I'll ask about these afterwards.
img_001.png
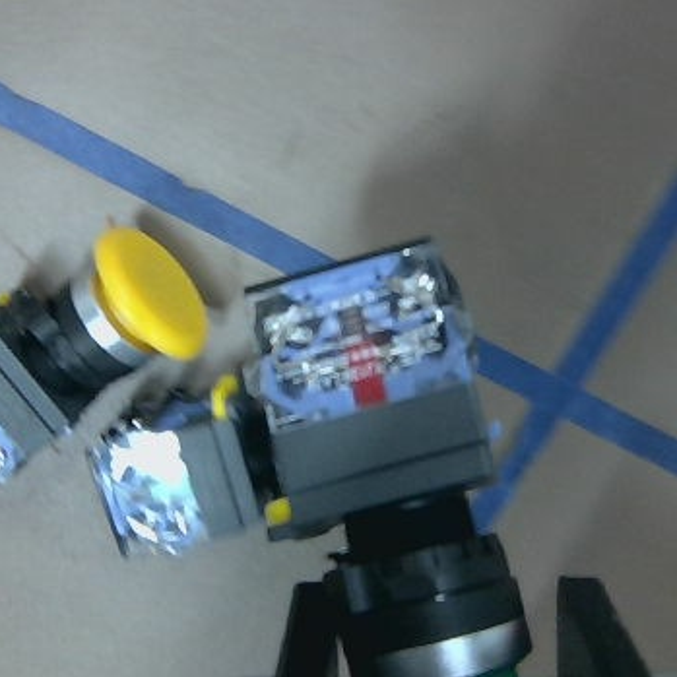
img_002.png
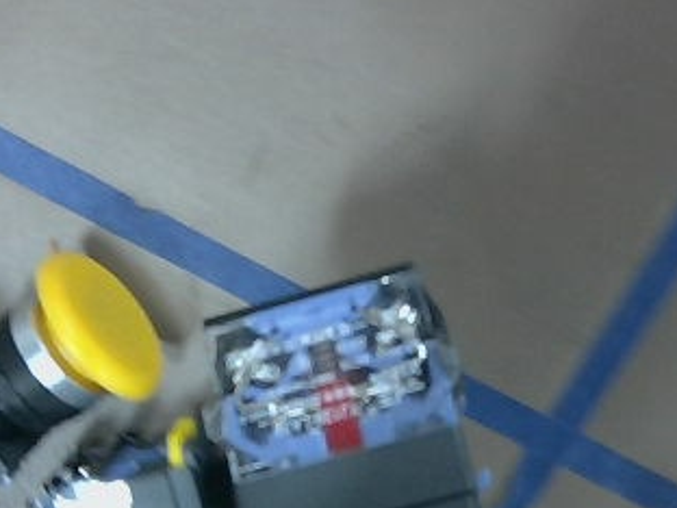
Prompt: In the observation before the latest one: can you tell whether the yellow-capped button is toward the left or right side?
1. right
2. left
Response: 2

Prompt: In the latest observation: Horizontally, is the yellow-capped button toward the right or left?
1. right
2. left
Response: 2

